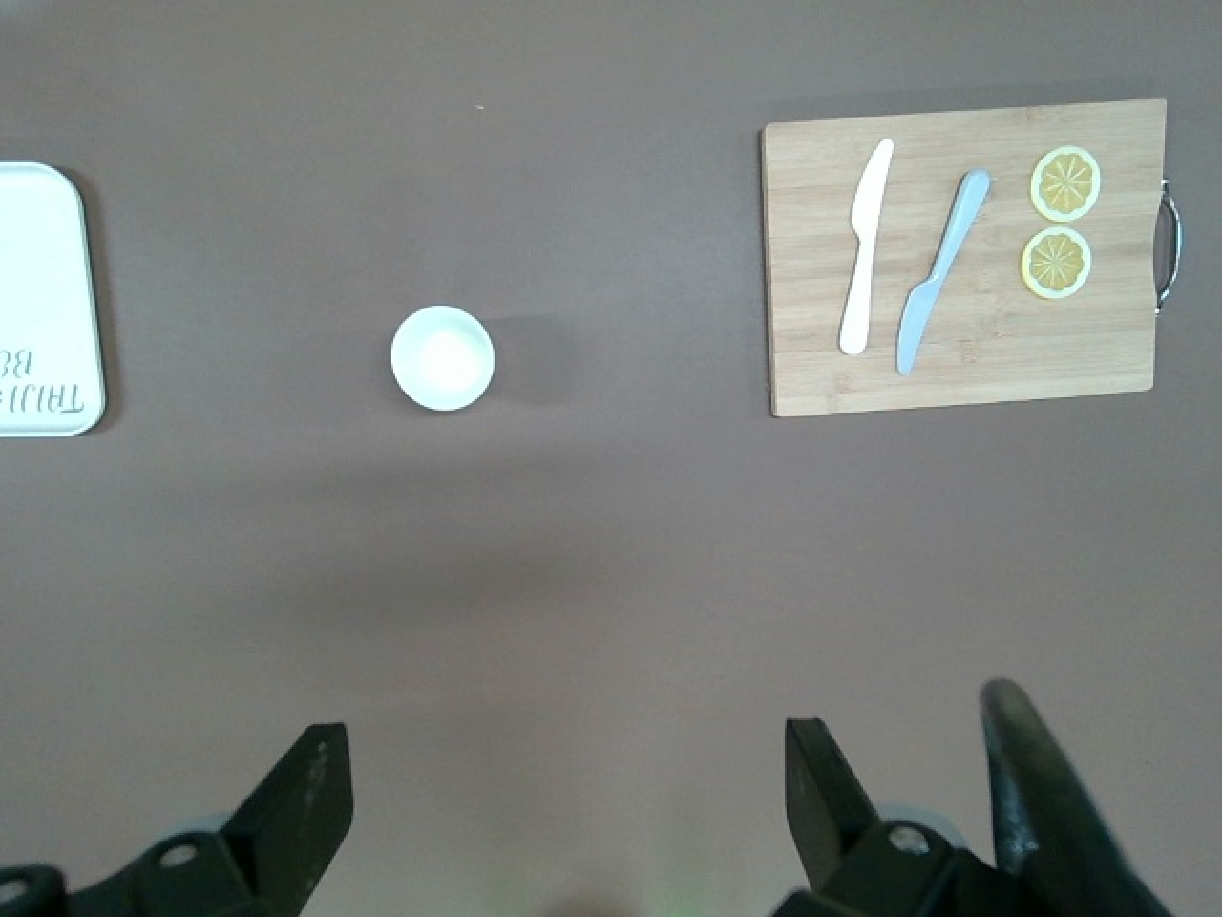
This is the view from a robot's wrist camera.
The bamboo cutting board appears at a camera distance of 24.7 inches.
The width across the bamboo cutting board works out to 12.9 inches.
